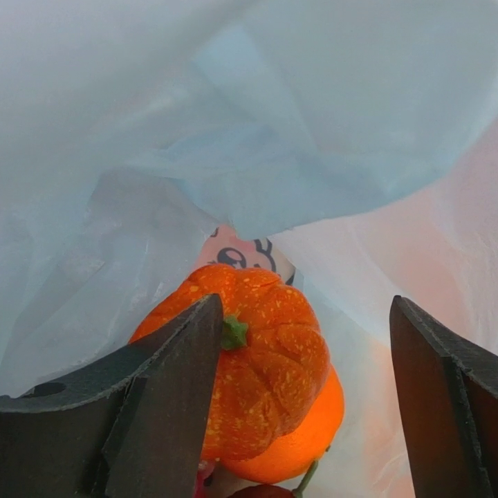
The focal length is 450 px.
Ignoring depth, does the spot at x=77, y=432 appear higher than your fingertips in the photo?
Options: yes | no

no

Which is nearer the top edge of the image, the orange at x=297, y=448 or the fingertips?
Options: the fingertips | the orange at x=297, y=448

the fingertips

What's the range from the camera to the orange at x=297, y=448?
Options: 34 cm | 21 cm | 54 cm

21 cm

